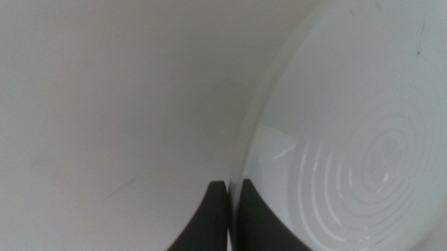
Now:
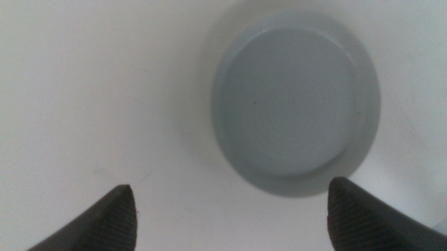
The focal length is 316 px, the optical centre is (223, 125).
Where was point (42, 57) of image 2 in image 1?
out of view
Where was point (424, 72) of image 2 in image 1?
out of view
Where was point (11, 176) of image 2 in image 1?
out of view
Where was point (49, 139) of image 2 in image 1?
out of view
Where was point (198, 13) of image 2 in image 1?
out of view
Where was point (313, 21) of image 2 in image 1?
out of view
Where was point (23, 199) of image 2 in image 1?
out of view
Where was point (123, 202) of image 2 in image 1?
on the gripper
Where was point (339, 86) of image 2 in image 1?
out of view
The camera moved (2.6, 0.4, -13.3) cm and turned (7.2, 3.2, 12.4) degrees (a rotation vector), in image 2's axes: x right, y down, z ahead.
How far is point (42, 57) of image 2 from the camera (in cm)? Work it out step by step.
In image 1: out of view, so can't triangulate
Estimated depth: about 26.5 cm
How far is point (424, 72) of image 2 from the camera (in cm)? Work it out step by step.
In image 1: out of view, so can't triangulate
Estimated depth: about 38.6 cm
